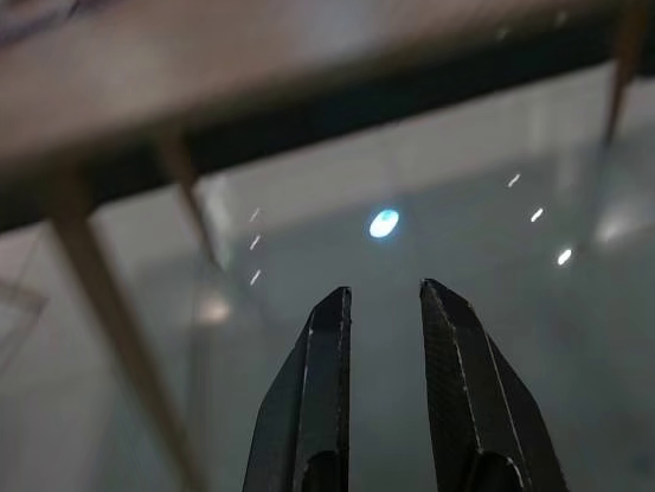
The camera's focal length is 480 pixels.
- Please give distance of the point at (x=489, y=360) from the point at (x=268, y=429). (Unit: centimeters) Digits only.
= 3.8
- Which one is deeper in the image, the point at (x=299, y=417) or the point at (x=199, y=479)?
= point at (x=199, y=479)
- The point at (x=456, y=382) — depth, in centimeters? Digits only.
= 7.7
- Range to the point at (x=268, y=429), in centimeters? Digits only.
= 7.4
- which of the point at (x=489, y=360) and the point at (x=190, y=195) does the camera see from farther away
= point at (x=190, y=195)
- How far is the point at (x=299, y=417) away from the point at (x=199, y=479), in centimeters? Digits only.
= 90.3
